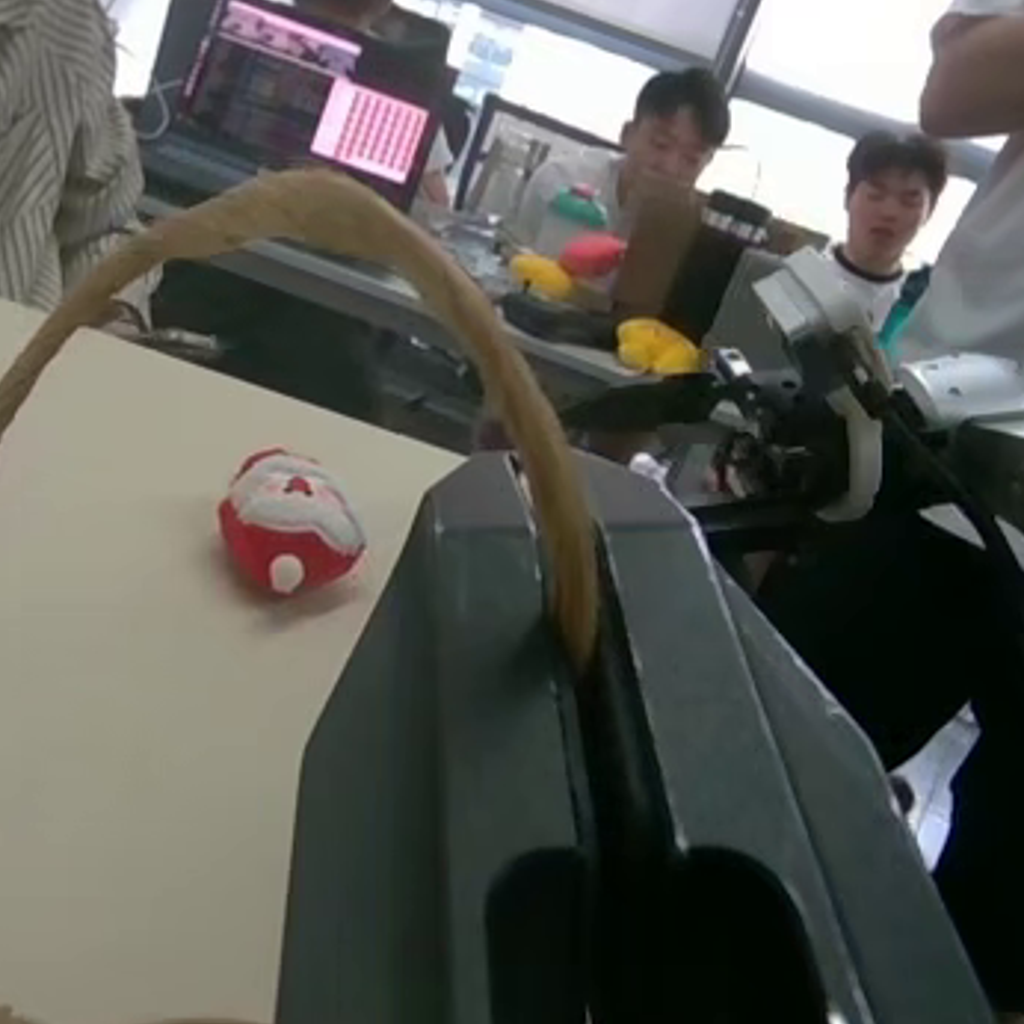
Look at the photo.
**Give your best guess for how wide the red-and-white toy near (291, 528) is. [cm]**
5cm.

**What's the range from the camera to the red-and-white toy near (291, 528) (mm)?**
482mm.

